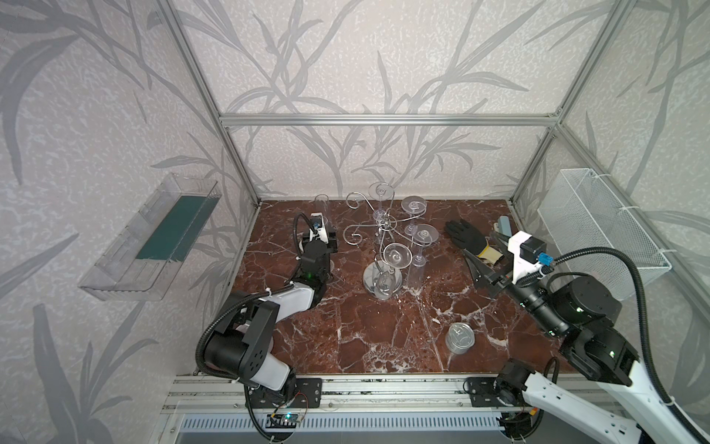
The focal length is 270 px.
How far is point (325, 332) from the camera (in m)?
0.867
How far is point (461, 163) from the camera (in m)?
1.145
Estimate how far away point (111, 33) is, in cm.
59.1
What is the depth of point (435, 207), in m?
1.206
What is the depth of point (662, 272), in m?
0.607
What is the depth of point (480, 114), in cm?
97.8
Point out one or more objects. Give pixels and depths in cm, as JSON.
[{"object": "clear flute glass", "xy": [413, 204], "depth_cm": 77.1}, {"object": "clear flute glass", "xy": [381, 191], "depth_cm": 76.8}, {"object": "aluminium frame crossbar", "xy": [223, 121], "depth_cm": 96.1}, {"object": "green mat in tray", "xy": [182, 225], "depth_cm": 65.6}]
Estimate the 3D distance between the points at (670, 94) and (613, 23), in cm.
27.1
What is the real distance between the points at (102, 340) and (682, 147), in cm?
132.6
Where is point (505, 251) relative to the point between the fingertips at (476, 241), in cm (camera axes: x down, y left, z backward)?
2.1, -6.2, -0.3
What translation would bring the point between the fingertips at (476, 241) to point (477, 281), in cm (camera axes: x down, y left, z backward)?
7.5, 0.9, 3.4
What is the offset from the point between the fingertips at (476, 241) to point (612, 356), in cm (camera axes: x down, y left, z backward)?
16.7, -15.4, 14.5
